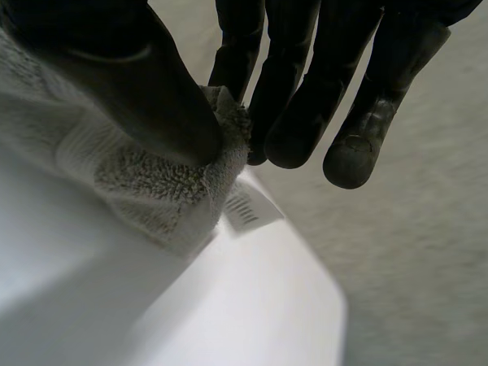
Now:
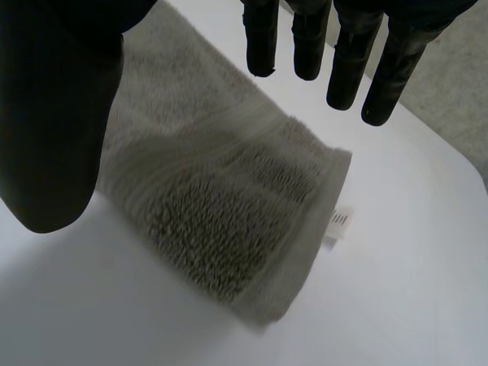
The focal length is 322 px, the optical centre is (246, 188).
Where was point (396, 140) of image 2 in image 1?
[271, 269]
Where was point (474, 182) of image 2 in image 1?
[335, 312]
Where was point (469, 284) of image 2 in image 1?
out of view
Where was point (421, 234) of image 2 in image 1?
[255, 365]
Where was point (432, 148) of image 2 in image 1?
[305, 277]
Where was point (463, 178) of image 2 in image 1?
[324, 308]
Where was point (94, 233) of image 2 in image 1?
out of view
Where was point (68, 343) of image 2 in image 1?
out of view
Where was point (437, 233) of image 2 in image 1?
[271, 363]
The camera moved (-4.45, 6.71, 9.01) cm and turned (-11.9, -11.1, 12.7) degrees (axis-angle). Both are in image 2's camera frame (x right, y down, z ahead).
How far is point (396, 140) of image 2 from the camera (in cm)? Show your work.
In image 1: (271, 269)
Lens distortion: small
With the camera's turn undone = (271, 269) rotated by (11.9, 11.1, -12.7) degrees = (344, 188)
Disparity in x = 344 − 396 = -52 px
Pixels from centre = 344 − 246 = 98 px
Depth = (focal length × move right − pixels from centre × move ahead) ÷ disparity = (322 × (-4.45) − 98 × 9.01) ÷ (-52) = (-1432.9 − 882.98) ÷ (-52) = -2315.88 ÷ (-52) = 44.5 cm
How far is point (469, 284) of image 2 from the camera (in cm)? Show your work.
In image 1: out of view, so can't triangulate
Estimated depth ≈ 29.1 cm
